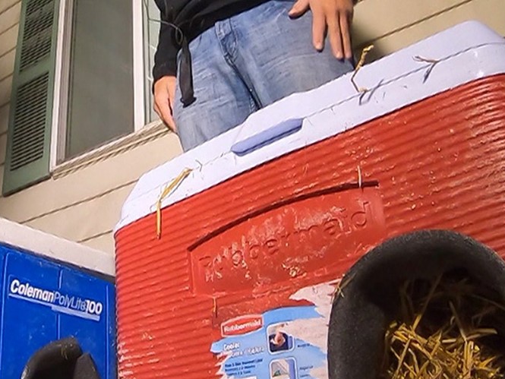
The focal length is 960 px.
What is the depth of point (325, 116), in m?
1.12
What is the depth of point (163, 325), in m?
1.24
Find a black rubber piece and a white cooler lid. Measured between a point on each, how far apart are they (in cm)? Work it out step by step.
Black rubber piece: at (374, 316), depth ≈ 102.8 cm
White cooler lid: at (332, 112), depth ≈ 111.9 cm
Gap in the image plane ≈ 23.4 cm
Depth gap = 111.9 − 102.8 = 9.1 cm
Total distance = √(gap in the image plane² + depth gap²) = √(23.4² + 9.1²) = 25.1 cm
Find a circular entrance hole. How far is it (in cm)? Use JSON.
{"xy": [429, 339], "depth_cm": 103.7}
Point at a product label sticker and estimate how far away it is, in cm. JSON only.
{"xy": [276, 351], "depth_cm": 109.9}
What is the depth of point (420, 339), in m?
1.04
